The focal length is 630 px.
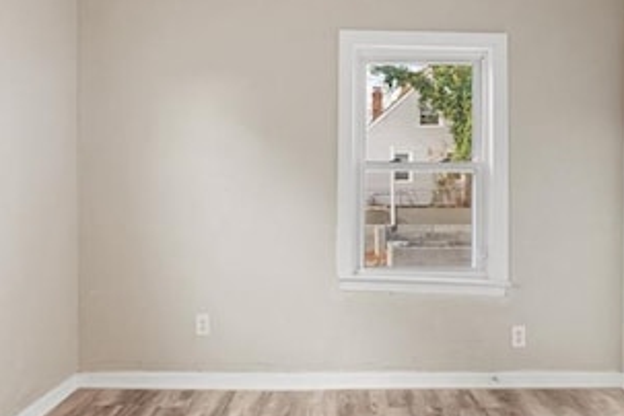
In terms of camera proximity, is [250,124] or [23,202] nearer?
[23,202]

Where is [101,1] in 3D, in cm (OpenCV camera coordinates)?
(-122, -121, 362)

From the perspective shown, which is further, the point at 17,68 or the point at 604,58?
the point at 604,58

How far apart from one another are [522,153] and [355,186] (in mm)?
988

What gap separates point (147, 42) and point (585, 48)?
256 centimetres

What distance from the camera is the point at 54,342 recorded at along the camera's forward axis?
344 centimetres

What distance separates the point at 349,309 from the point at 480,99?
147 cm

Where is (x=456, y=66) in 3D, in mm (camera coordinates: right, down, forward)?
(870, -856, 3715)

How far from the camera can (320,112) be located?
3616 millimetres

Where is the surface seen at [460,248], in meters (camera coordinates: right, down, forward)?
(0.89, 0.23, 3.77)

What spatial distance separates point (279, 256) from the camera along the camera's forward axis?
12.0 feet

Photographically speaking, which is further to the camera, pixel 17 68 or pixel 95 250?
pixel 95 250

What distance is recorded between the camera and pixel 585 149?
3608 mm

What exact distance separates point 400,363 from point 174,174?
171 centimetres

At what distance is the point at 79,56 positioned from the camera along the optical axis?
143 inches

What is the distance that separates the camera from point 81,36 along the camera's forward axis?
11.9ft

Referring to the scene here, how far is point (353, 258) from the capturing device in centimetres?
367

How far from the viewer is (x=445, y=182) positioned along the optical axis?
12.3 feet

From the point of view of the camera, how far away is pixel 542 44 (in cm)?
358

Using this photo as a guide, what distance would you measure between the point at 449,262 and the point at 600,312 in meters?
0.90

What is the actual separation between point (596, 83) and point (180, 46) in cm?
243
